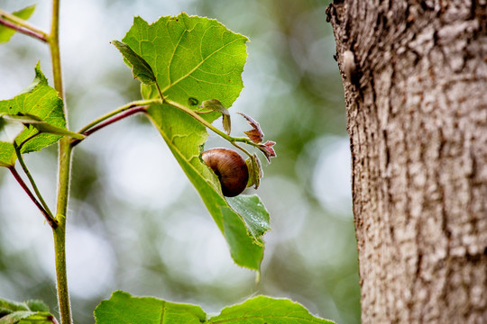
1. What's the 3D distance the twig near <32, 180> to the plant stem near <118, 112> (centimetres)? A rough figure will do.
5 centimetres
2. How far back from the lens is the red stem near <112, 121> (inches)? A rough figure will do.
11 inches
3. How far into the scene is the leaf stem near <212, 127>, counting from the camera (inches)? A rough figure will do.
11 inches
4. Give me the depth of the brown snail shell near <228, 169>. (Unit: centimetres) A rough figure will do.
29 centimetres
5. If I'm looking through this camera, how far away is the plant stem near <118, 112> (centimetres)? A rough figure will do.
29 centimetres
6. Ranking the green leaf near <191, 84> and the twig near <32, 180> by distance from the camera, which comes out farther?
the green leaf
